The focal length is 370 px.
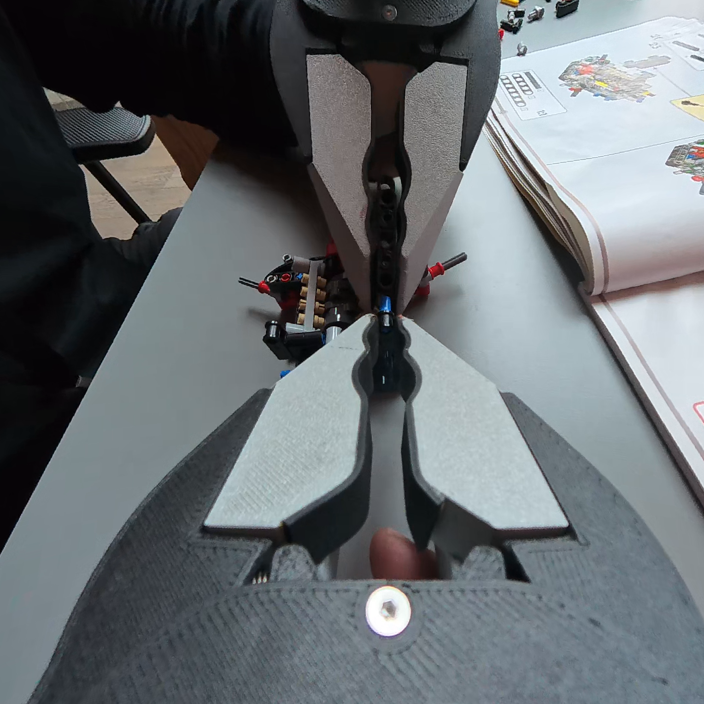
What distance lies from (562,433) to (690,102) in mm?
261

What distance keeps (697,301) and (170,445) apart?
0.270 meters

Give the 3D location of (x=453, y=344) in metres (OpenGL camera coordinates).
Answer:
(0.054, 0.003, -0.188)

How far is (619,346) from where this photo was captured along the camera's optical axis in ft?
0.530

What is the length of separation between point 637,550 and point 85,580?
209 mm

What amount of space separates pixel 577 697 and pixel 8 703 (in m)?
0.215

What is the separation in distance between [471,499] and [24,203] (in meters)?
0.327

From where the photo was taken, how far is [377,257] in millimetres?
151

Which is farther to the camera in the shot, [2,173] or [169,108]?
[169,108]

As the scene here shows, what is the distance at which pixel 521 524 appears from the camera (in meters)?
0.062

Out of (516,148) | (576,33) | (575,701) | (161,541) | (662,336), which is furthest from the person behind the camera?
(576,33)

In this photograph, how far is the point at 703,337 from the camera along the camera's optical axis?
0.155m

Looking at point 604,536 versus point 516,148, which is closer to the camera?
point 604,536

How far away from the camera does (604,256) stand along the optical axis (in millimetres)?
167

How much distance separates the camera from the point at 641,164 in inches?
7.67

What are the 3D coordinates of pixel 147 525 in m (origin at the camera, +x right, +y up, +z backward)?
(-0.035, -0.030, -0.068)

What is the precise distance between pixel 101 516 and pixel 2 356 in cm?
13.0

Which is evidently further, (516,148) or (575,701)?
(516,148)

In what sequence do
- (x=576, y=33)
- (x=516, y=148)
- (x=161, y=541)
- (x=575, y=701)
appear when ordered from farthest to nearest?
(x=576, y=33), (x=516, y=148), (x=161, y=541), (x=575, y=701)

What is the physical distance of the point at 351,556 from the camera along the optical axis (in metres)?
0.150

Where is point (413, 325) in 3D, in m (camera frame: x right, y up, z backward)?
(0.022, 0.009, -0.124)

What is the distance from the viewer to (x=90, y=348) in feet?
0.961

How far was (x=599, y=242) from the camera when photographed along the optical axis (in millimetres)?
168
